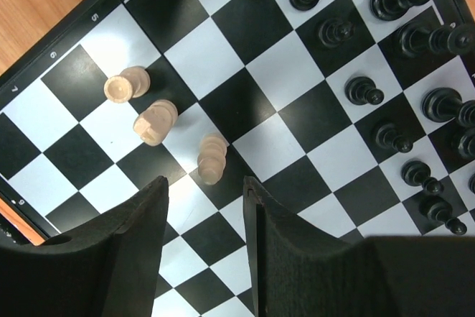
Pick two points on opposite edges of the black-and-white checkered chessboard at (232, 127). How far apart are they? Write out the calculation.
Real size ≈ 26.6 cm
Opposite edges: (12, 205), (436, 56)
Size in pixels = √((436 - 12)² + (205 - 56)²) = 449 px
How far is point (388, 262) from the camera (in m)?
0.032
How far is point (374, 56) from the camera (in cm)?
16.4
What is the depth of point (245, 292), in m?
0.217
